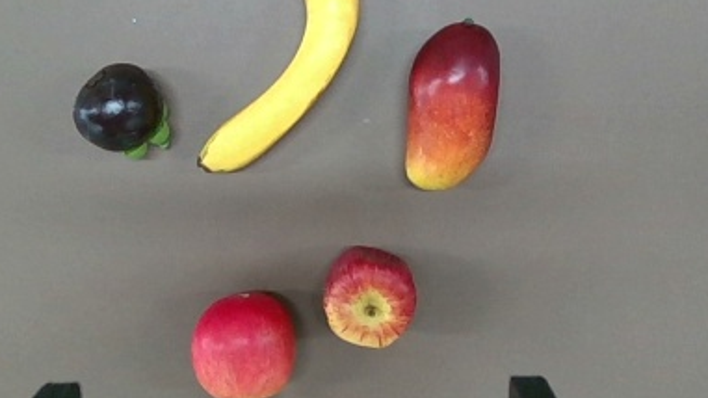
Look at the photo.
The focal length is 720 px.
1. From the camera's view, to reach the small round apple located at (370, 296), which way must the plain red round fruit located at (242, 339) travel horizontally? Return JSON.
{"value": "right"}
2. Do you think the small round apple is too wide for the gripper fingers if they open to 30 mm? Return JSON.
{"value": true}
